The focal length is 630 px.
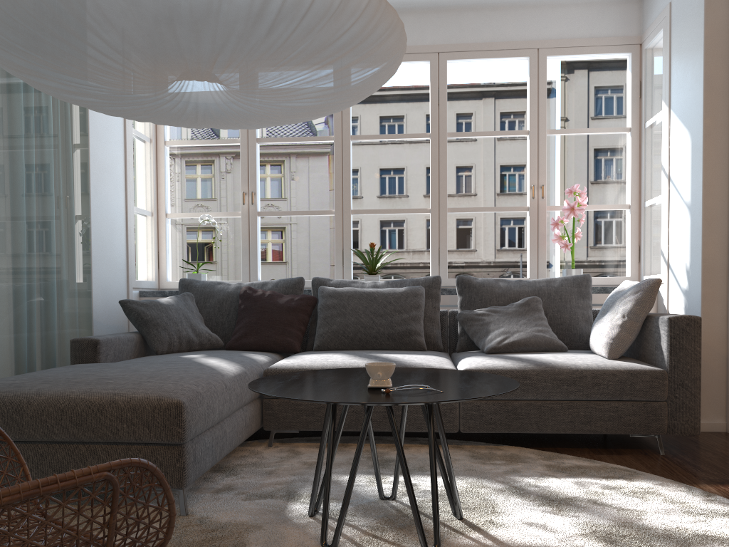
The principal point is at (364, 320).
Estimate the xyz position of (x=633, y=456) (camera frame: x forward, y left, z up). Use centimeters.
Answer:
(292, -125, -63)

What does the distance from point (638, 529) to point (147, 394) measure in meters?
1.66

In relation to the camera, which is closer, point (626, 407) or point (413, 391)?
point (413, 391)

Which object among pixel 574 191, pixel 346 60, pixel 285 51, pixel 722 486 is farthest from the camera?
pixel 574 191

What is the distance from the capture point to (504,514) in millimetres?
2104

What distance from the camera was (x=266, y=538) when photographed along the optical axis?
6.24 feet

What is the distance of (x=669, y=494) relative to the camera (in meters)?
2.30

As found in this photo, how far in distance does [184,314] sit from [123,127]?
140 centimetres

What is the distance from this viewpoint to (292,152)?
60632 millimetres

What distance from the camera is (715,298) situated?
3.42 metres

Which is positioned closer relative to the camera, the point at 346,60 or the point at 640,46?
the point at 346,60

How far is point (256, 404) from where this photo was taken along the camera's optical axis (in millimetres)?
3031

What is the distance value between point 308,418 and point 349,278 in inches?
66.6

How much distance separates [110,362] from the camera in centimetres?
321

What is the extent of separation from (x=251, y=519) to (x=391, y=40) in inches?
64.2

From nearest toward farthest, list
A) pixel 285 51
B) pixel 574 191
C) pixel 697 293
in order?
pixel 285 51 → pixel 697 293 → pixel 574 191

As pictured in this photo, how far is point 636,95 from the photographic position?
4.33 metres

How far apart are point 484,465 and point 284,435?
118cm

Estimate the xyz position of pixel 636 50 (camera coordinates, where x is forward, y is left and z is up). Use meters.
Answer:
(4.32, -1.87, 1.85)

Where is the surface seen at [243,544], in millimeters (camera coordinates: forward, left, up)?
(1862, 359, -661)

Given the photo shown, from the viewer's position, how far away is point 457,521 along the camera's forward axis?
2.05 m

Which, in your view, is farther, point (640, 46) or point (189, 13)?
point (640, 46)

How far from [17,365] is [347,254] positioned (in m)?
2.27
